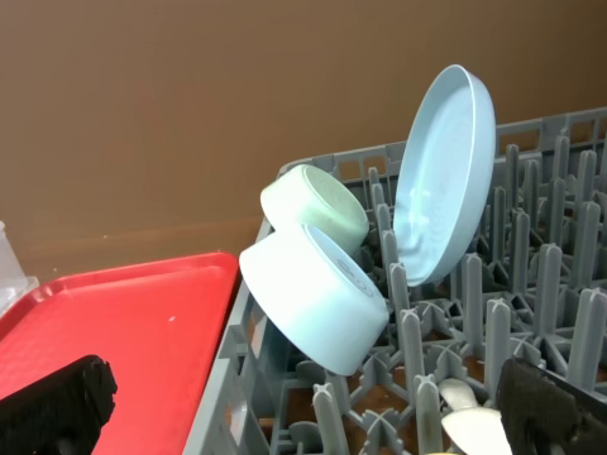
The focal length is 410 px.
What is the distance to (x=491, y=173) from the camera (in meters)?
0.27

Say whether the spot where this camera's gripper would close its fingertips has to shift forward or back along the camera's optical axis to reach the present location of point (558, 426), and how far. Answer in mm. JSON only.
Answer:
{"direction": "back", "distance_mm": 21}

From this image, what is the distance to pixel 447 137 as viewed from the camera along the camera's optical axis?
38.5cm

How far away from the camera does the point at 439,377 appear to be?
29.9cm

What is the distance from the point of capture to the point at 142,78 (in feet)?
1.89

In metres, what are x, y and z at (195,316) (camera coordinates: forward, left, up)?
(0.445, 0.117, -0.097)

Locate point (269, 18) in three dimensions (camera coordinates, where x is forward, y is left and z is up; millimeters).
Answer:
(524, 43, 269)

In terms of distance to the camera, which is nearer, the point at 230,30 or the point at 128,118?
the point at 230,30

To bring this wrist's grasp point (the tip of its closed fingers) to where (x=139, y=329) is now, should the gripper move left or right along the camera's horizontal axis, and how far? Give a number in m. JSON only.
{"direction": "left", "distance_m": 0.178}

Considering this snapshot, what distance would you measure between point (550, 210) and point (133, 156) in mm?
569

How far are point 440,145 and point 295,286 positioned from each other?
23.2 cm

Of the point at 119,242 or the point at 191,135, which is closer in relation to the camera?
the point at 191,135

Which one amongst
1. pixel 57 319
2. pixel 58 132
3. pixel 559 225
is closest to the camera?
pixel 559 225

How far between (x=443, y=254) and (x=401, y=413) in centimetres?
11.4

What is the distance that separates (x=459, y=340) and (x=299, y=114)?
1.237 feet

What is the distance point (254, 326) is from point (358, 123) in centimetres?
36.7

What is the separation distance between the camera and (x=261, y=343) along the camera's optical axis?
29.3cm

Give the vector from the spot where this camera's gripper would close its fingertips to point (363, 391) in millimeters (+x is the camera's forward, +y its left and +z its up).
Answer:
(211, -45, -88)

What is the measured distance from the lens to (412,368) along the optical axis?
10.53 inches

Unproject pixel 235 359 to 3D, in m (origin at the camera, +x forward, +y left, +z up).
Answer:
(0.260, 0.043, -0.084)

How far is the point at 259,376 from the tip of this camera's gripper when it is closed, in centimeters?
20.4

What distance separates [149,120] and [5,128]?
0.782ft

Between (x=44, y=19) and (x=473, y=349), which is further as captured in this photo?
(x=44, y=19)

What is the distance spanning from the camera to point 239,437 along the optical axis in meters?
0.23

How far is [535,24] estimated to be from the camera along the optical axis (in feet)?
1.62

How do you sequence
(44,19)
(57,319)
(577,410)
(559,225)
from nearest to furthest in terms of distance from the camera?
1. (577,410)
2. (559,225)
3. (57,319)
4. (44,19)

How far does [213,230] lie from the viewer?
64.3 centimetres
